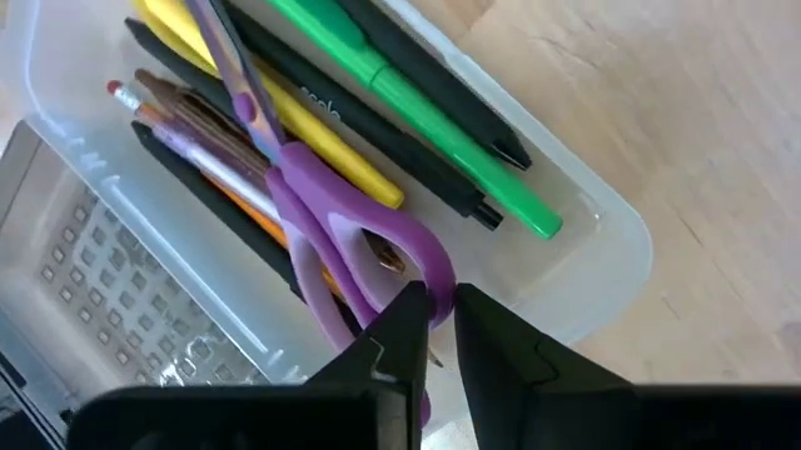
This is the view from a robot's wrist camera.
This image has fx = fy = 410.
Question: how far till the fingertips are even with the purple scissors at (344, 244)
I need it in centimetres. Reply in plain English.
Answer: Counting only the direction the gripper points, the purple scissors at (344, 244) is ahead of the jaw tips by 1.7cm.

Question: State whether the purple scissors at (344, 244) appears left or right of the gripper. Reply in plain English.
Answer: Compared with the jaws, the purple scissors at (344, 244) is off to the left.

